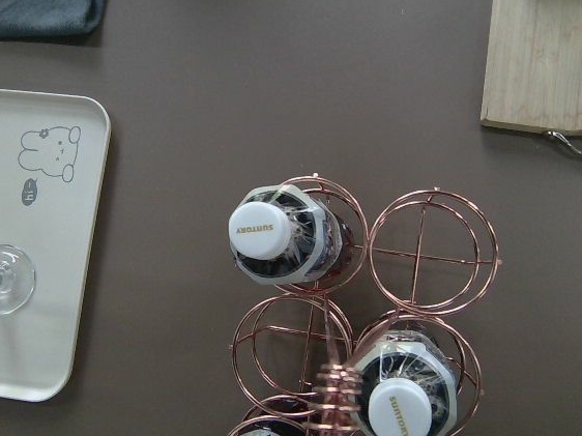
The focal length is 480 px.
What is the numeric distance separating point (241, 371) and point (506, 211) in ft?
0.985

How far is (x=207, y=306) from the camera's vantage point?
1.548ft

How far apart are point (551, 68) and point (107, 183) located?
462 mm

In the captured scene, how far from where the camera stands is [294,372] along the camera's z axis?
45.8 cm

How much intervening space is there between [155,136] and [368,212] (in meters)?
0.232

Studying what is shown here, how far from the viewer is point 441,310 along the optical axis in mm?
460

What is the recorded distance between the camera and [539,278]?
18.16 inches

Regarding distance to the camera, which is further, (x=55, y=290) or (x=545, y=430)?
(x=55, y=290)

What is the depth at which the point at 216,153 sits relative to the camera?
1.627 feet

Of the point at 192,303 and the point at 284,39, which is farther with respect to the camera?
the point at 284,39

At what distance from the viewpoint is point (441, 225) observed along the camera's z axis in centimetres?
47.3

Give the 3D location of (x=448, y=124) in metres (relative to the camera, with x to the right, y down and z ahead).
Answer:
(0.158, -0.093, 0.489)

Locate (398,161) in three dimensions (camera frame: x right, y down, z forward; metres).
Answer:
(0.107, -0.057, 0.485)

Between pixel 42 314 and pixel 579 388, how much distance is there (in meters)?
0.520

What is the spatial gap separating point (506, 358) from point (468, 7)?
354 millimetres

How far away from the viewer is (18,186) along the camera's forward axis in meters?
0.498

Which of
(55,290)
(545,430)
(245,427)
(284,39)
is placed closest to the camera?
(245,427)

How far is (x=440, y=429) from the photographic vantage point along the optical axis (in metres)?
0.271

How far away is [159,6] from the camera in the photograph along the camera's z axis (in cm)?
52.4

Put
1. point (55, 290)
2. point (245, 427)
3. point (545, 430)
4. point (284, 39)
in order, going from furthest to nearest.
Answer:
point (284, 39), point (55, 290), point (545, 430), point (245, 427)

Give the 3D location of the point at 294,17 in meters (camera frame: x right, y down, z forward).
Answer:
(0.004, -0.212, 0.515)

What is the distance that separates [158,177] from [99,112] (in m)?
0.094
